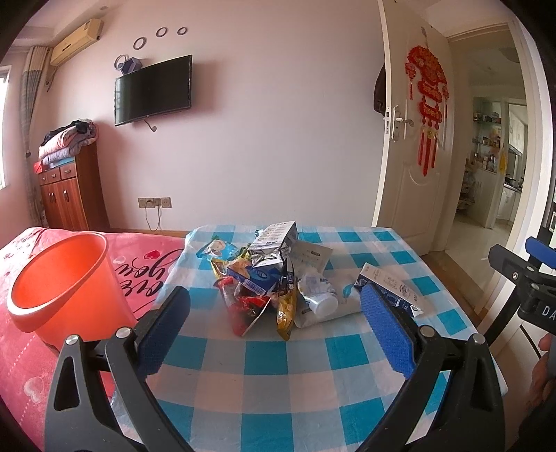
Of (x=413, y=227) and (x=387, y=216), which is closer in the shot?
(x=387, y=216)

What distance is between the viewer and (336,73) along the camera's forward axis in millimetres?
1157

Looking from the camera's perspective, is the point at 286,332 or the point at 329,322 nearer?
the point at 286,332

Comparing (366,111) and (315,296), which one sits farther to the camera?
(366,111)

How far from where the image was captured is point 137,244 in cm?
67.3

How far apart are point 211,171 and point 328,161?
2.818ft

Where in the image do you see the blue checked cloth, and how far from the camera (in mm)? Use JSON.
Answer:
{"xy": [278, 362], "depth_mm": 244}

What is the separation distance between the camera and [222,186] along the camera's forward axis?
5.087 ft

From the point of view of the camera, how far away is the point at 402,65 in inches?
31.37

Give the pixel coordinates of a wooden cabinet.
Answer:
[70, 194]

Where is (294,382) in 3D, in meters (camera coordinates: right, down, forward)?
(0.025, 0.194, 0.214)

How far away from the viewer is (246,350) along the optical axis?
260 mm

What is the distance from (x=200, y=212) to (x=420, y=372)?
1732 millimetres

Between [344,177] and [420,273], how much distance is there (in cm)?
120.5

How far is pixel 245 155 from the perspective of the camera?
1.446m

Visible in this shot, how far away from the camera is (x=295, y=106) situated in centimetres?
128.5

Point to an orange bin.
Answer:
[66, 288]

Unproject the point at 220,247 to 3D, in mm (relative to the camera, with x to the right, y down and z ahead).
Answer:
(-114, 43, 440)

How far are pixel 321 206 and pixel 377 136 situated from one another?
2.288ft

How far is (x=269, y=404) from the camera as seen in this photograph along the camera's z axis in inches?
7.36

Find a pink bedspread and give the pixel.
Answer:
(21, 347)
